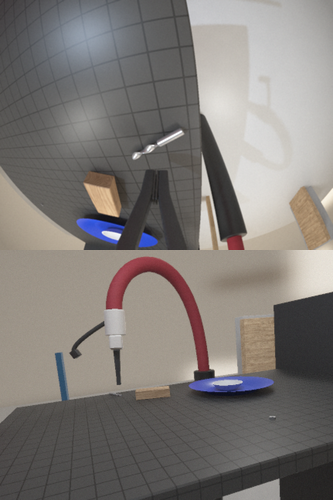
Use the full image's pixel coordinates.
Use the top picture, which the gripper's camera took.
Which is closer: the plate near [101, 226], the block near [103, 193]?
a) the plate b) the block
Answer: b
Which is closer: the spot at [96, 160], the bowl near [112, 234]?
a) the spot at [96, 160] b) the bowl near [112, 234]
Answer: a
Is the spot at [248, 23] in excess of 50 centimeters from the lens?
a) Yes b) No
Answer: a
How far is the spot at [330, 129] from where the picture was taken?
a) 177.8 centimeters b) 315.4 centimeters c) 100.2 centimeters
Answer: c
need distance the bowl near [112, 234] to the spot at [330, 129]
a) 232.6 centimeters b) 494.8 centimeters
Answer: a
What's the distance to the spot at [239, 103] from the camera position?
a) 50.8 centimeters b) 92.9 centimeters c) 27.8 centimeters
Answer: b
